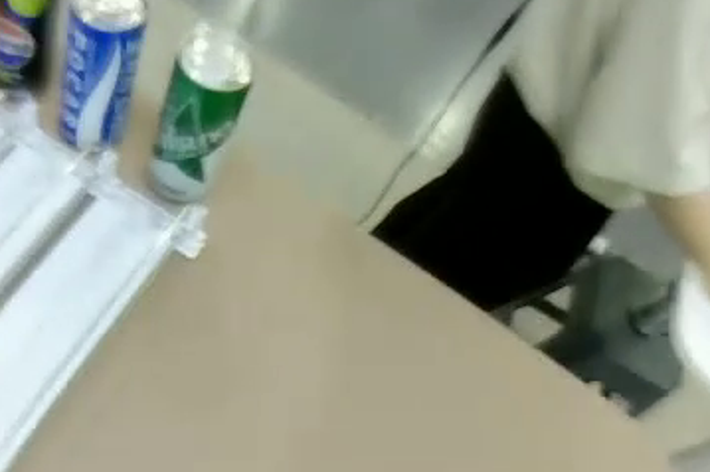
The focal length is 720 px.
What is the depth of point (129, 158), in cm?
53.2
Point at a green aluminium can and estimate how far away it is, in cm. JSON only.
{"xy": [206, 93], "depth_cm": 42.1}
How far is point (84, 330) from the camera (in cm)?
46.2
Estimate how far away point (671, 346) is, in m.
1.351
